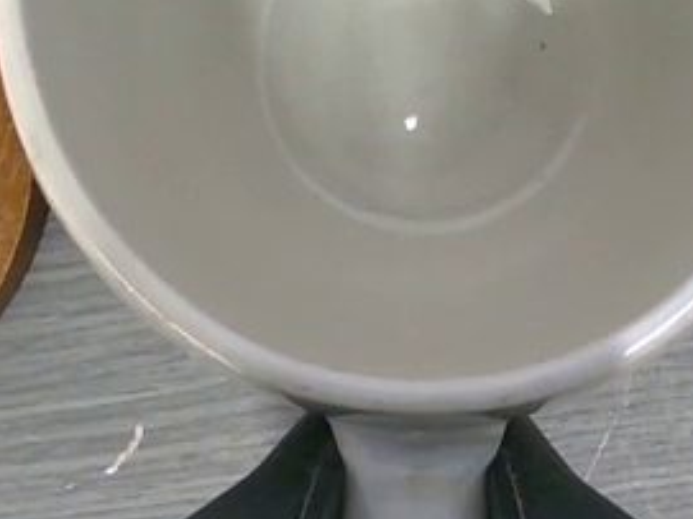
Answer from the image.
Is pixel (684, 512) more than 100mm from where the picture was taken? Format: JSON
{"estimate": true}
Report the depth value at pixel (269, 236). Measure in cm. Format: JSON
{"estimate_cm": 13.8}
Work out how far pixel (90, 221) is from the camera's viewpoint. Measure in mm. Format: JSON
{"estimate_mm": 102}
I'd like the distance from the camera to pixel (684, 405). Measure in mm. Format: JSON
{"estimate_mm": 188}
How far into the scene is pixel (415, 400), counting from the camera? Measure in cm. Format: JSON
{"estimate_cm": 10.1}
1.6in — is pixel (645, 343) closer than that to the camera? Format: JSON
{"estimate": false}
